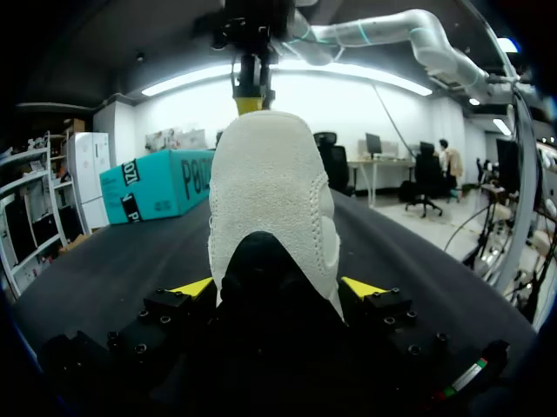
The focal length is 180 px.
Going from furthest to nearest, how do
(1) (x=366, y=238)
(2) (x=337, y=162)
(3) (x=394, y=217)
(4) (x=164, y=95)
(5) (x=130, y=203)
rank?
(4) (x=164, y=95), (3) (x=394, y=217), (2) (x=337, y=162), (5) (x=130, y=203), (1) (x=366, y=238)

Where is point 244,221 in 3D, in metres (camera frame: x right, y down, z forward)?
(-0.016, 0.003, 0.080)

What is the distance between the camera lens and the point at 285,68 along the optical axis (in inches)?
93.13

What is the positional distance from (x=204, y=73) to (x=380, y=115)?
3375 mm

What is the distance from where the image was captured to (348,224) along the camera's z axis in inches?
10.08

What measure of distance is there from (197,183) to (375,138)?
325.6cm

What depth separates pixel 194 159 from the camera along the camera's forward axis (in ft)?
1.551

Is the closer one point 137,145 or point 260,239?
point 260,239

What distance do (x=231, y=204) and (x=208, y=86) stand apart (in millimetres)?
3616

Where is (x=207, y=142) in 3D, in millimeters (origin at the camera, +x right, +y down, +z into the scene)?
(-1208, -1199, 2728)

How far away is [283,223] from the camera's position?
0.079 metres

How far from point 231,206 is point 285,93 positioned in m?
3.409

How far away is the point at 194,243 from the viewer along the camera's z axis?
0.237 meters

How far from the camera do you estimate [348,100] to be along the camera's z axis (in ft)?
9.299

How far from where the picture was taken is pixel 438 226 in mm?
1709

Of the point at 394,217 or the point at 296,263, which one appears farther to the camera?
the point at 394,217

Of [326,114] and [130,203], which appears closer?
[130,203]

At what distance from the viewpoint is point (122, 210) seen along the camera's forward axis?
359mm

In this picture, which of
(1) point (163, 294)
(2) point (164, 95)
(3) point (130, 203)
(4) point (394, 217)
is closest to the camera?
(1) point (163, 294)

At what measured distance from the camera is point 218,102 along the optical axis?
2662 mm

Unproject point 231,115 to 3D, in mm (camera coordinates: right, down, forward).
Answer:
(-842, -1684, 2756)

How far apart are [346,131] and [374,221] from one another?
3333 millimetres

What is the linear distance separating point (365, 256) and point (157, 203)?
0.432 m
